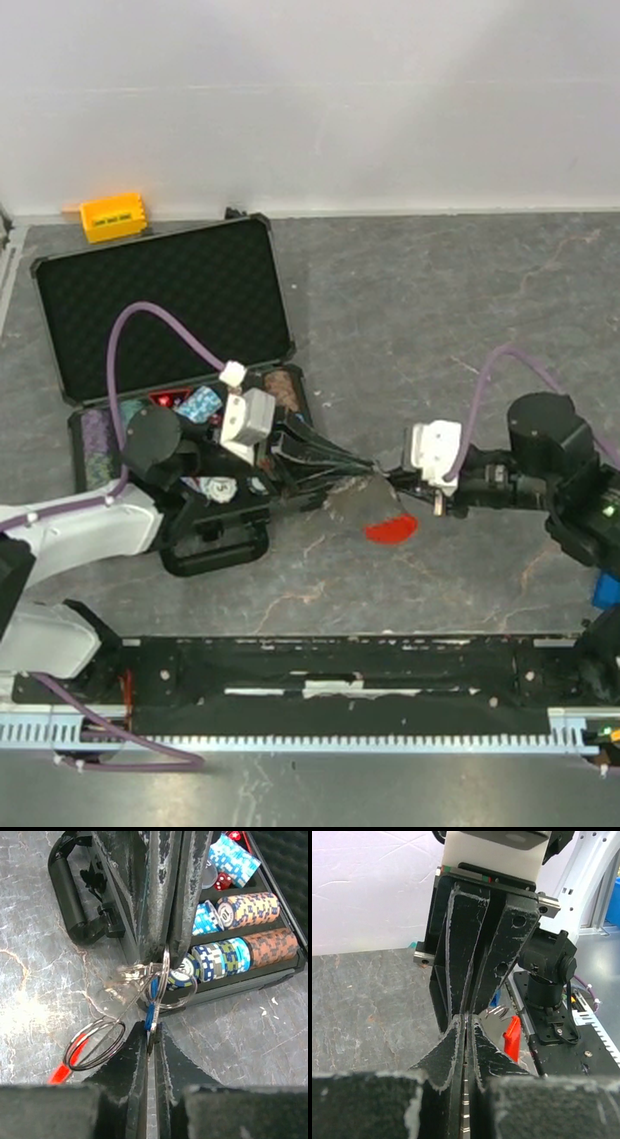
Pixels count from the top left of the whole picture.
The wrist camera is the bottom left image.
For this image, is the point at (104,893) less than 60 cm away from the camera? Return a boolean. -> true
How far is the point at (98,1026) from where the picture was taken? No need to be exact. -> 33 cm
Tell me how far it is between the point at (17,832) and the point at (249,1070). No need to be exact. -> 40 cm
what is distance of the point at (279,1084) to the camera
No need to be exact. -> 37 cm
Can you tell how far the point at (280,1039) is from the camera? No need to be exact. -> 39 cm
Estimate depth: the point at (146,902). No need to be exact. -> 9 cm
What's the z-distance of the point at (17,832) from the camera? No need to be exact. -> 39 cm
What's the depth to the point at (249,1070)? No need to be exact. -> 36 cm
